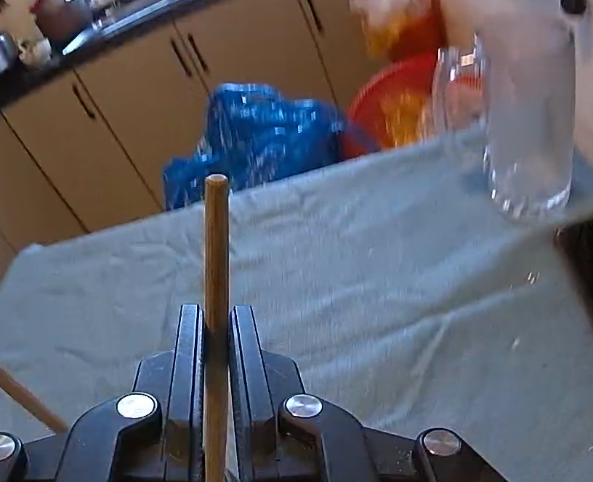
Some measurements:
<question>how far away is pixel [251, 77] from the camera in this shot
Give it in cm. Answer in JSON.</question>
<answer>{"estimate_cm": 129.4}</answer>
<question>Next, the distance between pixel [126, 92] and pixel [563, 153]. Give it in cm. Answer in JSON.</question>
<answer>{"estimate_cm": 129.7}</answer>
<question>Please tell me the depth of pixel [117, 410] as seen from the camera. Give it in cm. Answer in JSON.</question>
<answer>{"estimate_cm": 7.7}</answer>
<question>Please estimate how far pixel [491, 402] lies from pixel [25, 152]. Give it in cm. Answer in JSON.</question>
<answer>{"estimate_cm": 163.3}</answer>
